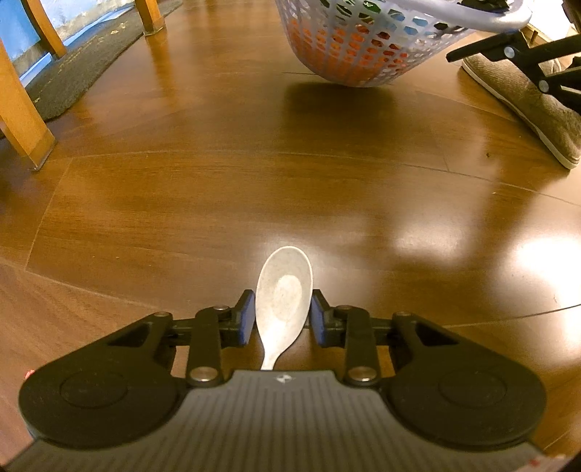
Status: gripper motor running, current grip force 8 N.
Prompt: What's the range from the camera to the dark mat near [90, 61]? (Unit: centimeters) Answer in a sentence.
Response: The dark mat near [90, 61] sits about 40.4 centimetres away.

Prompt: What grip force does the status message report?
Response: The status message reports a grip force of 8 N.

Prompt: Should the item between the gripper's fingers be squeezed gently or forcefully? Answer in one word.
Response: Gently

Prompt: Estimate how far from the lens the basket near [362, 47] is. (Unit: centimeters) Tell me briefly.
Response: 17.8 centimetres from the camera.

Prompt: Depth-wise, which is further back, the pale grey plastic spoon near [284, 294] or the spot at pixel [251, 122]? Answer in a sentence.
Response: The more distant is the spot at pixel [251, 122].

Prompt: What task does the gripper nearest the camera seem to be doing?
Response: Picking up a spoon

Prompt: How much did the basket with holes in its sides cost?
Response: Can't tell from the photo

